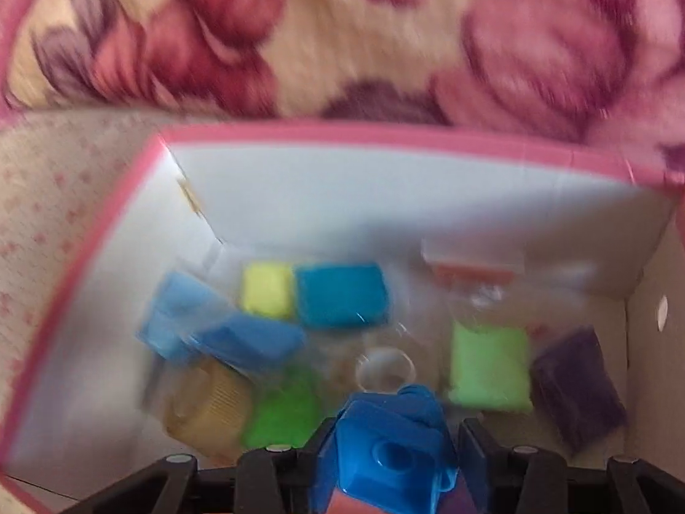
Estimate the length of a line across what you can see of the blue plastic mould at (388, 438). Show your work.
Physical size ≈ 3.5 cm
Opposite edges: (381, 510), (393, 393)
Size in pixels = √((393 − 381)² + (510 − 393)²) = 118 px
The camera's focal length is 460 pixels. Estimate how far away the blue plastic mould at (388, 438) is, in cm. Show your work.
Depth = focal length × physical size / size in pixels = 460 × 3.5 / 118 = 13.6 cm
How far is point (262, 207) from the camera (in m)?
0.254
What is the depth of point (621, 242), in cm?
21.1
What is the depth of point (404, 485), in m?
0.122
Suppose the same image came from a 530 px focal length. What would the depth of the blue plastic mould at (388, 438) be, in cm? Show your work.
Depth = focal length × physical size / size in pixels = 530 × 3.5 / 118 = 15.7 cm
